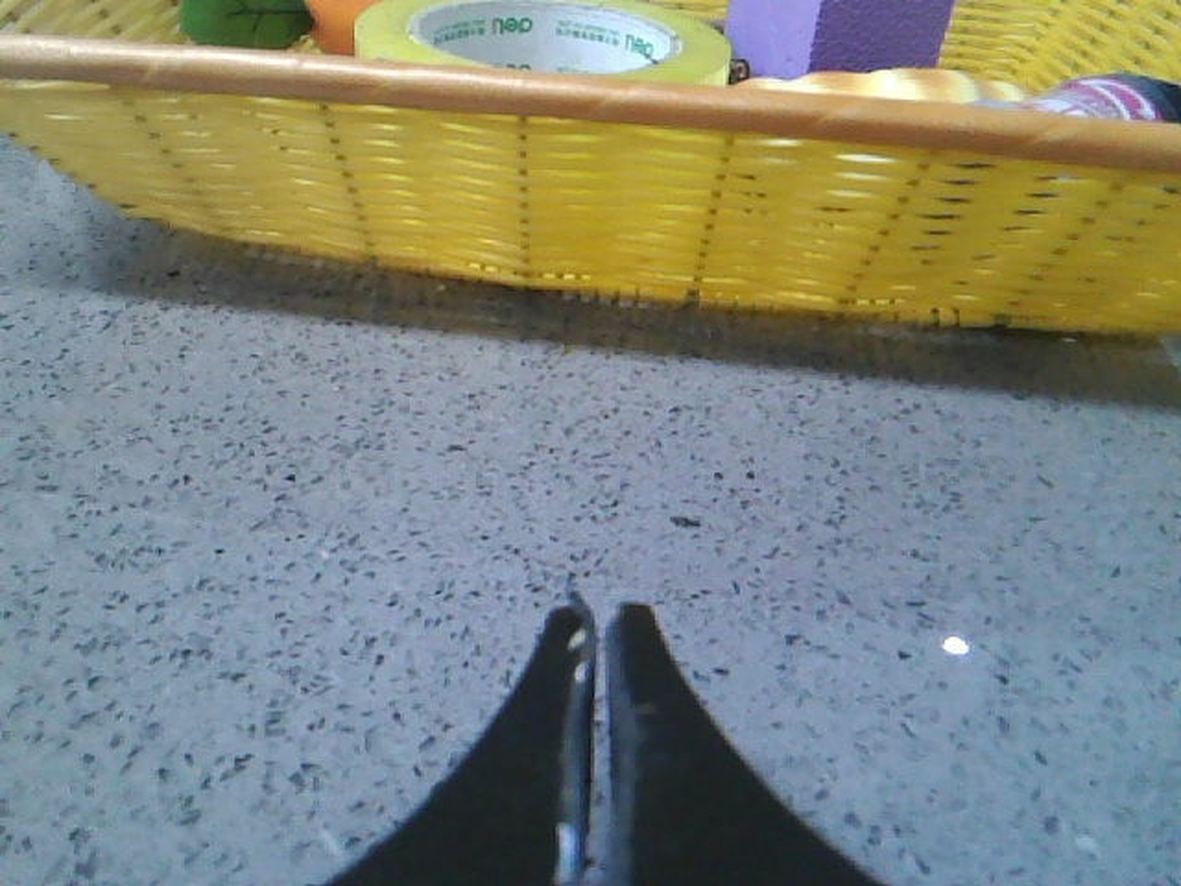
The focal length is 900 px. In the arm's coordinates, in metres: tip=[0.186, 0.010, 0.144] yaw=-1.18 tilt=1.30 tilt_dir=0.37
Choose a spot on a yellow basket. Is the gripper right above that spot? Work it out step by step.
Yellow basket: at (609, 205)
Where the gripper would land: (594, 833)
Gap right in the picture: about 0.005 m
Gap up in the picture: about 0.131 m
Picture right, in the arm's axes = (cos(yaw), sin(yaw)) = (cos(-1.18), sin(-1.18)) = (0.381, -0.925)
Picture up, in the arm's axes = (-sin(yaw), cos(yaw)) = (0.925, 0.381)
Move = gap right * picture right + gap up * picture up = 0.005 * (0.381, -0.925) + 0.131 * (0.925, 0.381) = (0.123, 0.045) m
Target = tip + move = (0.186, 0.010) + (0.123, 0.045) = (0.309, 0.055) m
Distance to move = sqrt(0.123^2 + 0.045^2) = 0.131 m
Lined up (within 0.02 m)? 0.131 >= 0.02, so no
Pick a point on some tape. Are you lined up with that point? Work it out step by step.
Tape: at (547, 37)
Where the gripper would land: (594, 833)
Gap right in the picture: about -0.013 m
Gap up in the picture: about 0.253 m
Picture right, in the arm's axes = (cos(yaw), sin(yaw)) = (cos(-1.18), sin(-1.18)) = (0.381, -0.925)
Picture up, in the arm's axes = (-sin(yaw), cos(yaw)) = (0.925, 0.381)
Move = gap right * picture right + gap up * picture up = -0.013 * (0.381, -0.925) + 0.253 * (0.925, 0.381) = (0.229, 0.108) m
Target = tip + move = (0.186, 0.010) + (0.229, 0.108) = (0.415, 0.118) m
Distance to move = sqrt(0.229^2 + 0.108^2) = 0.253 m
Lined up (within 0.02 m)? 0.253 >= 0.02, so no
